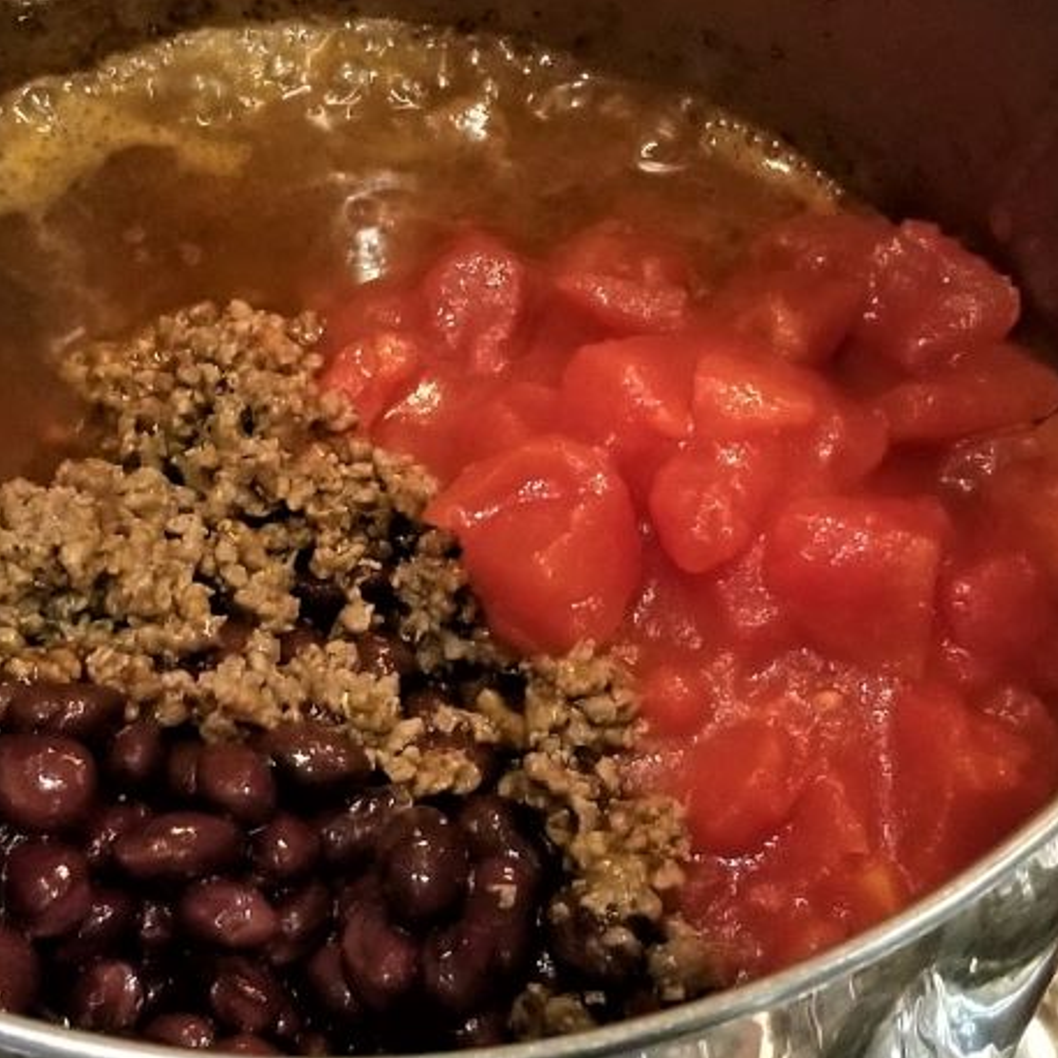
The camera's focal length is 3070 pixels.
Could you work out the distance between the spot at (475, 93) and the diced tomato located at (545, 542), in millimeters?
94 mm

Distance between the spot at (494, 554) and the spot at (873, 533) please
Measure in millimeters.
49 mm

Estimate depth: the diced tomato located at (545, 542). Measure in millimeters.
396 mm

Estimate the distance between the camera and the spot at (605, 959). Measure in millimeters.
372 mm

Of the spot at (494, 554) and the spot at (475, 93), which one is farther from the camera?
the spot at (475, 93)

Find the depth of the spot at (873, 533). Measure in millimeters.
396 mm

